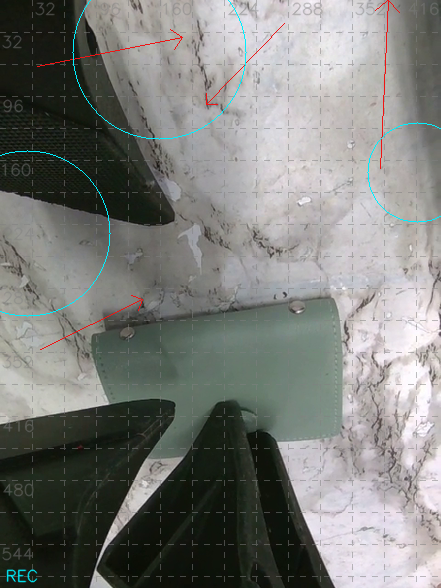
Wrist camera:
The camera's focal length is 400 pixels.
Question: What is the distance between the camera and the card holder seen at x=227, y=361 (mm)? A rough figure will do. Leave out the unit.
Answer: 170

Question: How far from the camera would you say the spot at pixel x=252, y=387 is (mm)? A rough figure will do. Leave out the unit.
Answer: 176

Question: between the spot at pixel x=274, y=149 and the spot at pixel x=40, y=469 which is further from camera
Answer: spot at pixel x=274, y=149

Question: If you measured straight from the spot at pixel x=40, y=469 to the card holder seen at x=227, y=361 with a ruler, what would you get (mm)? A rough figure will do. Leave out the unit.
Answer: 103

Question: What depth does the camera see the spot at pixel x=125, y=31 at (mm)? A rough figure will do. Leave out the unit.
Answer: 128

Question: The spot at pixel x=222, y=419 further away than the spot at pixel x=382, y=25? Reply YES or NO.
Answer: YES

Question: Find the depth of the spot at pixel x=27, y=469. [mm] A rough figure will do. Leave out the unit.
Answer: 75

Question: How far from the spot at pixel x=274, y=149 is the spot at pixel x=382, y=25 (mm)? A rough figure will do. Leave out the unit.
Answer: 45

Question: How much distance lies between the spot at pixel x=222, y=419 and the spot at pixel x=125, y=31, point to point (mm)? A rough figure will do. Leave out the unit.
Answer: 144

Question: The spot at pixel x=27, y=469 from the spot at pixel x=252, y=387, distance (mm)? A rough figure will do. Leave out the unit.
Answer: 114

